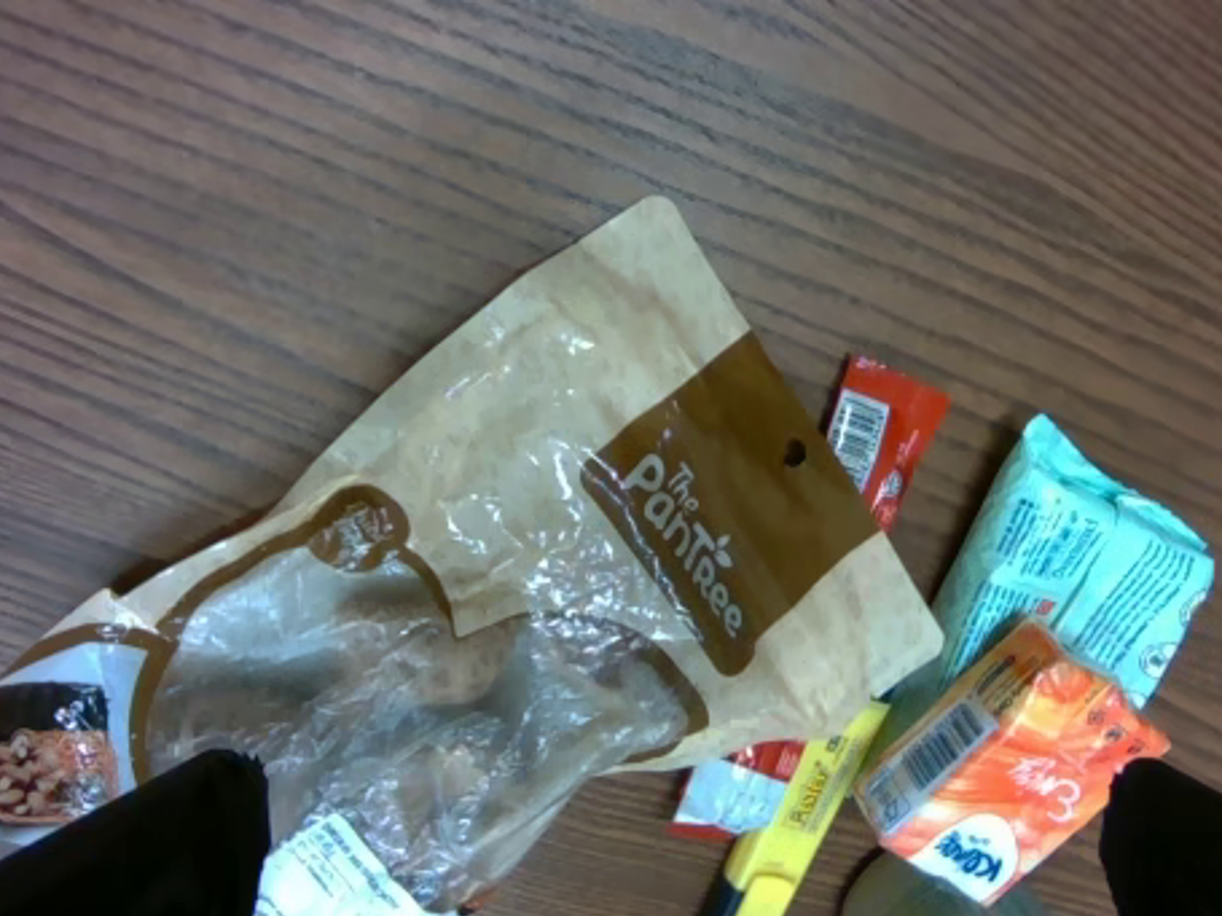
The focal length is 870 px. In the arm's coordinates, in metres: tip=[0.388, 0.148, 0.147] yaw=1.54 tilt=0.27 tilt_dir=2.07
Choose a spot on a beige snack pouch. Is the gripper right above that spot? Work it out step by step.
Beige snack pouch: at (565, 586)
Spot straight below the gripper: (574, 477)
Gap right in the image: about -0.003 m
Gap up in the image: about -0.028 m
Image right, in the arm's axes = (cos(yaw), sin(yaw)) = (cos(1.54), sin(1.54)) = (0.031, 1.000)
Image up, in the arm's axes = (-sin(yaw), cos(yaw)) = (-1.000, 0.031)
Move = gap right * image right + gap up * image up = -0.003 * (0.031, 1.000) + (-0.028) * (-1.000, 0.031) = (0.028, -0.004) m
Target = tip + move = (0.388, 0.148) + (0.028, -0.004) = (0.416, 0.144) m
Length of the move = sqrt(0.028^2 + (-0.004)^2) = 0.028 m
Lined up (within 0.02 m)? 0.028 >= 0.02, so no
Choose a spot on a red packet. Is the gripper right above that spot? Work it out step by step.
Red packet: at (887, 415)
Spot straight below the gripper: (574, 477)
Gap right in the image: about 0.091 m
Gap up in the image: about 0.008 m
Image right, in the arm's axes = (cos(yaw), sin(yaw)) = (cos(1.54), sin(1.54)) = (0.031, 1.000)
Image up, in the arm's axes = (-sin(yaw), cos(yaw)) = (-1.000, 0.031)
Move = gap right * image right + gap up * image up = 0.091 * (0.031, 1.000) + 0.008 * (-1.000, 0.031) = (-0.005, 0.091) m
Target = tip + move = (0.388, 0.148) + (-0.005, 0.091) = (0.383, 0.239) m
Length of the move = sqrt((-0.005)^2 + 0.091^2) = 0.091 m
Lined up (within 0.02 m)? 0.091 >= 0.02, so no
